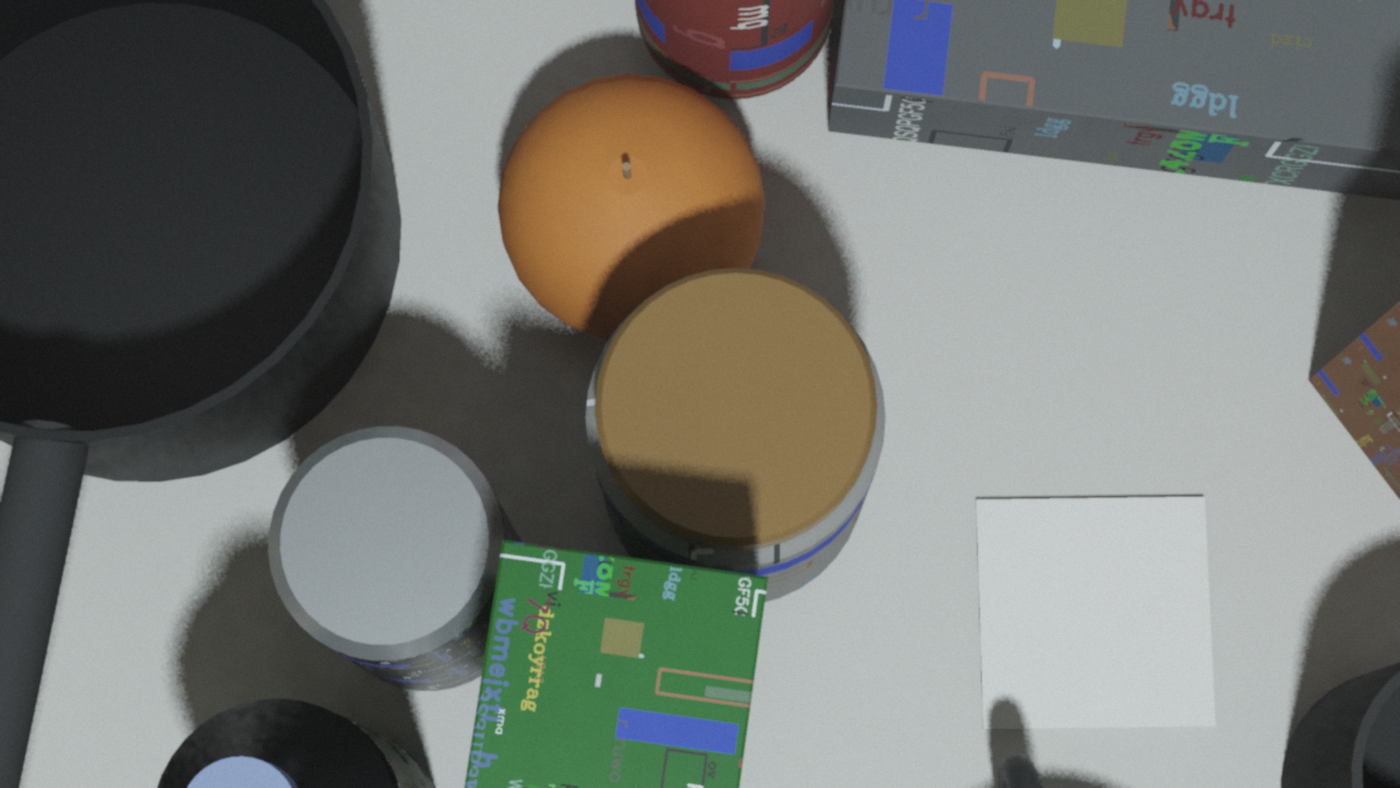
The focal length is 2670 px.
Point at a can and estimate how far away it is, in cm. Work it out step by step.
Pixel: (392, 555)
Endpoints: (356, 664), (425, 432)
Size in the image = √((425 − 356)² + (664 − 432)²) = 242 px
True size ≈ 6.7 cm
Depth = focal length × true size ÷ size in the image = 2670 × 6.7 ÷ 242 = 73.9 cm
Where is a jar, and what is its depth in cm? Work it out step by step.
Pixel: (736, 427)
Endpoints: (592, 379), (874, 471)
Size in the image = √((874 − 592)² + (471 − 379)²) = 297 px
True size ≈ 8.4 cm
Depth = focal length × true size ÷ size in the image = 2670 × 8.4 ÷ 297 = 75.5 cm
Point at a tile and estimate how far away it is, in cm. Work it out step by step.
Pixel: (1094, 613)
Endpoints: (979, 615), (1209, 610)
Size in the image = √((1209 − 979)² + (615 − 610)²) = 230 px
True size ≈ 7.4 cm
Depth = focal length × true size ÷ size in the image = 2670 × 7.4 ÷ 230 = 85.9 cm
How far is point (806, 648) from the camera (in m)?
0.86
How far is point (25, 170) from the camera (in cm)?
88.3
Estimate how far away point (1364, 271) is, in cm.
87.8
